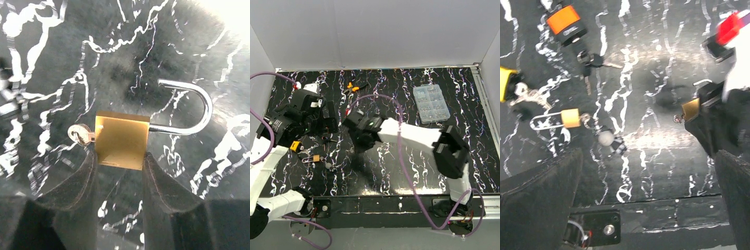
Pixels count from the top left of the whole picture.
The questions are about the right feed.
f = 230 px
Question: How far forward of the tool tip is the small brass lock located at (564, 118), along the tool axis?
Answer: Approx. 6.4 inches

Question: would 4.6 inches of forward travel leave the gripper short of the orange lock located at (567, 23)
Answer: Yep

